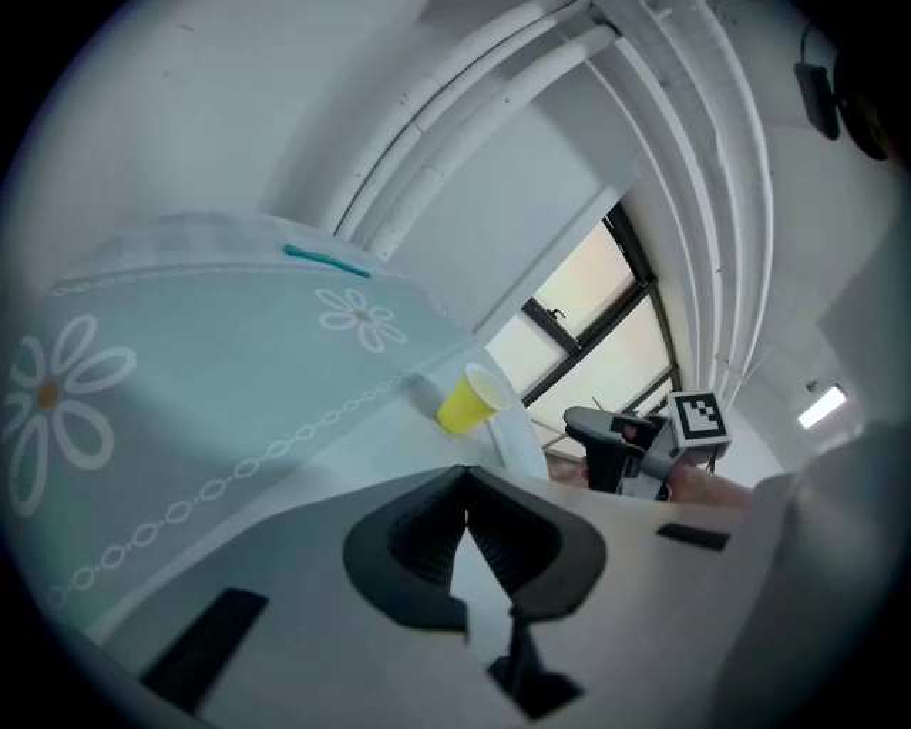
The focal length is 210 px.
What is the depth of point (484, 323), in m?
1.046
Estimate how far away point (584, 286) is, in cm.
136.1
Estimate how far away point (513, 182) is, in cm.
67.3
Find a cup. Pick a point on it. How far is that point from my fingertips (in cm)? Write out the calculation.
Where the fingertips would meet: pixel (472, 464), depth ≈ 11.0 cm
Cup: pixel (478, 396), depth ≈ 23.8 cm
Ahead = object depth - fingertip depth = 23.8 - 11.0 = 12.8 cm
Right of the fingertips ≈ 1.6 cm
Down from the fingertips ≈ -1.8 cm
Distance = √(ahead² + right² + down²) = √(12.8² + 1.6² + (-1.8)²) = 13.0 cm
